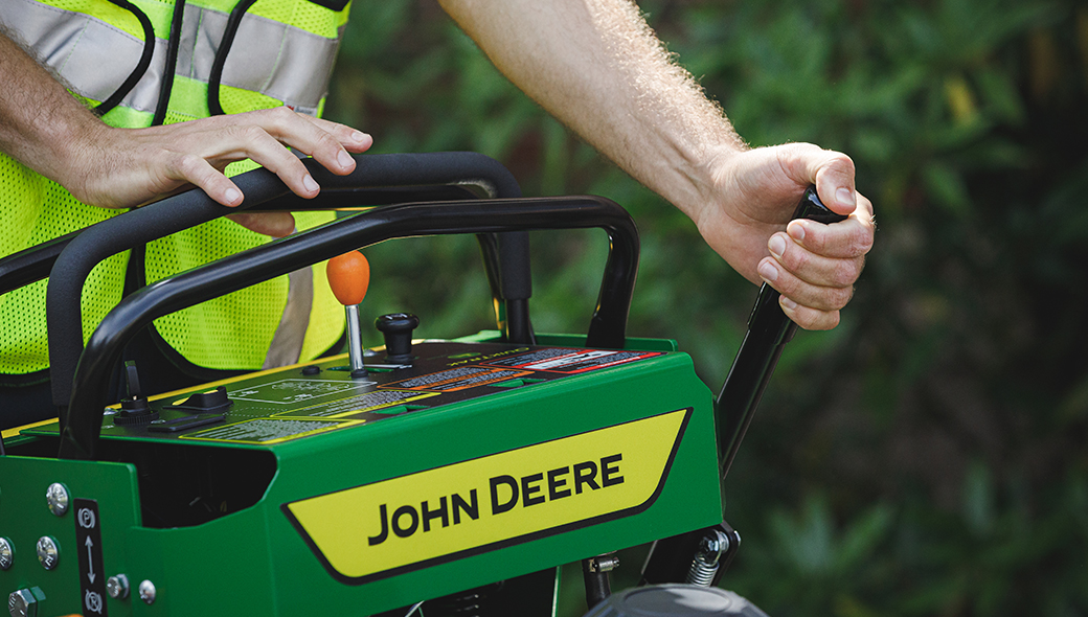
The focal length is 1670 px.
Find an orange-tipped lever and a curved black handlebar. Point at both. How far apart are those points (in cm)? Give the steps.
Orange-tipped lever: at (350, 297), depth ≈ 114.6 cm
Curved black handlebar: at (337, 245), depth ≈ 101.5 cm
Gap across the image ≈ 3.2 cm
Depth gap = 114.6 − 101.5 = 13.1 cm
Straight-line distance = √(gap across the image² + depth gap²) = √(3.2² + 13.1²) = 13.5 cm
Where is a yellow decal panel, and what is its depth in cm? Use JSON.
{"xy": [488, 501], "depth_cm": 100.3}
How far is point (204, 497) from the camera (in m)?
1.053
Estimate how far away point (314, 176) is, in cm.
112.8
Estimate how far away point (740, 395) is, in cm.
124.6
